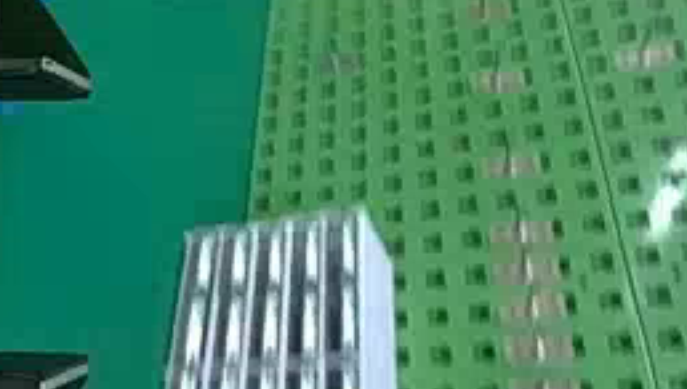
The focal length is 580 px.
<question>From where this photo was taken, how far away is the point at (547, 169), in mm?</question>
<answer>It's 764 mm away.</answer>
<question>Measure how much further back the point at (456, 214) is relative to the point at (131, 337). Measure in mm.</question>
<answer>The point at (456, 214) is 202 mm farther back.</answer>
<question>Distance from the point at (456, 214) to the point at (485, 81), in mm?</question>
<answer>Straight line: 227 mm.</answer>
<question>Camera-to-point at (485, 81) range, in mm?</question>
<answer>Its depth is about 866 mm.</answer>
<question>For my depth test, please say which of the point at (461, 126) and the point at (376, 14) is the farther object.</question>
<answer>My answer is the point at (376, 14).</answer>
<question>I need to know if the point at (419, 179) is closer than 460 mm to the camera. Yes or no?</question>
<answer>No</answer>
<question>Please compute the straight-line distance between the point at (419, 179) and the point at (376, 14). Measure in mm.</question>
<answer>They're about 347 mm apart.</answer>
